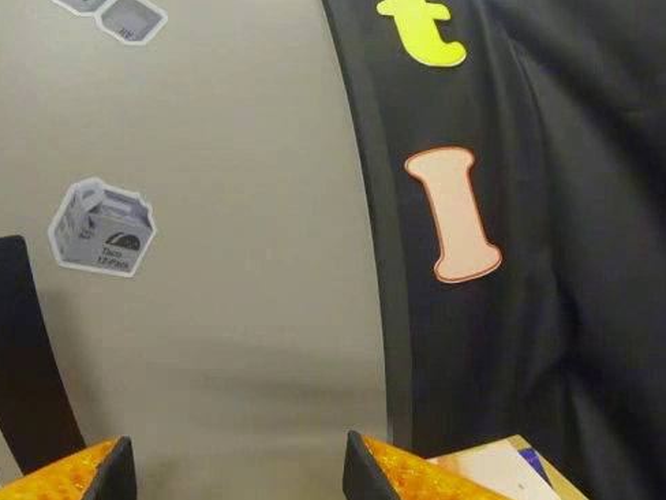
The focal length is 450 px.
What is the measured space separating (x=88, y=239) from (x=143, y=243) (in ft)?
0.11

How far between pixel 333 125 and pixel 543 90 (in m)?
0.88

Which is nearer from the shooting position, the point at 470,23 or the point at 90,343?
the point at 90,343

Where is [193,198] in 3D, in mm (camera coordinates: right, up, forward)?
(-82, 35, 246)

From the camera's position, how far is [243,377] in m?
0.27

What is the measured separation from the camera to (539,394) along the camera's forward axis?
93.1 centimetres

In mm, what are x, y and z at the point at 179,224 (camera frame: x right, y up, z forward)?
(-90, 17, 244)

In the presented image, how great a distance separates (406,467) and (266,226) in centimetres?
18.1

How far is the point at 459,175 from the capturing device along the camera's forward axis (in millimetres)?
929

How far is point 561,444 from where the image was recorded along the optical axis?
2.923 feet

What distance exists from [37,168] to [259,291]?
0.17m

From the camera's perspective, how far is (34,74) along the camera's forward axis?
206mm

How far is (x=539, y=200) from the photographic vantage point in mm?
956

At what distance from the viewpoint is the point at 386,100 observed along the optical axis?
91.0cm

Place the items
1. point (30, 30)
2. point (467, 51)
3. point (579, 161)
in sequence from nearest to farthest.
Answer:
point (30, 30) < point (579, 161) < point (467, 51)

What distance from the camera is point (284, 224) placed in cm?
26.6

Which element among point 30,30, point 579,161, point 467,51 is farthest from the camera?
point 467,51

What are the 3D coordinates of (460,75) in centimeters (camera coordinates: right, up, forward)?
(33.7, 48.1, 97.2)

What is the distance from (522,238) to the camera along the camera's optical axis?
959mm

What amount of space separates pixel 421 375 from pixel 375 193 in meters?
0.70

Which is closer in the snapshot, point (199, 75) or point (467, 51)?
point (199, 75)

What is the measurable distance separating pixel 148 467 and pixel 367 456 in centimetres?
20.6

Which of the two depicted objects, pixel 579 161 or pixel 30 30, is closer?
pixel 30 30
